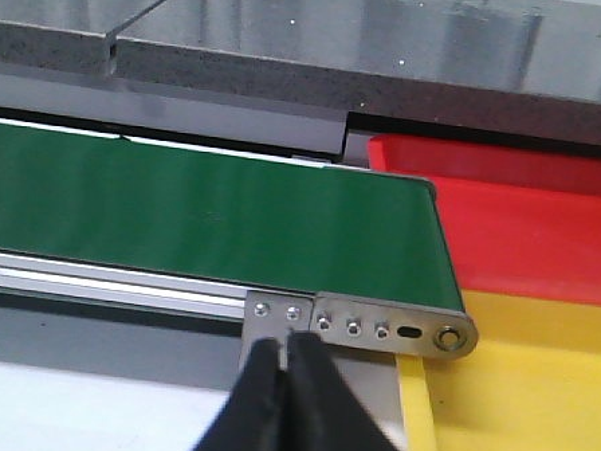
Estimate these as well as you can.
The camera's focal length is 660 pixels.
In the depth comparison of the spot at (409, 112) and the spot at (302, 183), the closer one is the spot at (302, 183).
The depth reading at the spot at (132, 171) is 42 centimetres.
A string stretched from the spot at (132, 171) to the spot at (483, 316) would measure 24 centimetres.
